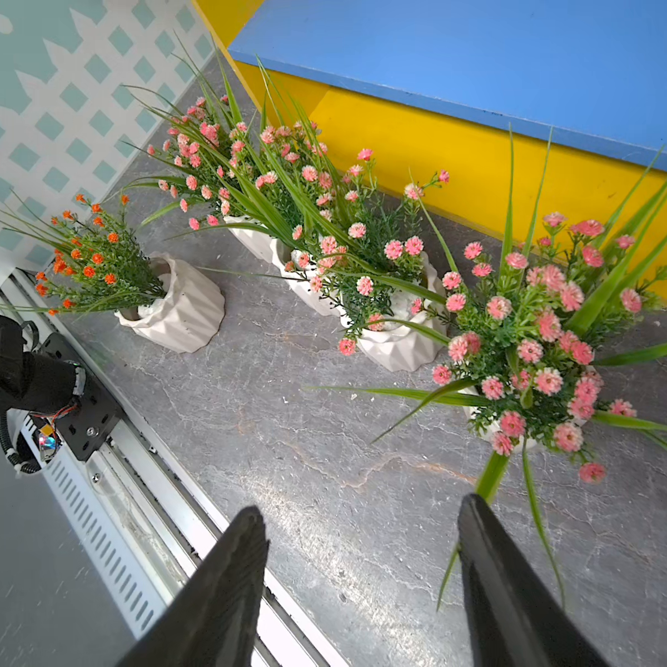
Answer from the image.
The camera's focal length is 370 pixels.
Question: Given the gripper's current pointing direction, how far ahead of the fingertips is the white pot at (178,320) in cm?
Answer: 29.6

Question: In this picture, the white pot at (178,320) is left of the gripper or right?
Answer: left

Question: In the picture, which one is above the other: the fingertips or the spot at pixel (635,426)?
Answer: the spot at pixel (635,426)

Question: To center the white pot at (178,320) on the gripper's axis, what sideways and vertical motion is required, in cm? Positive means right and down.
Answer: [-19.0, 8.9]

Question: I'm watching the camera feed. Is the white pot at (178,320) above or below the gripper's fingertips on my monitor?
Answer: above

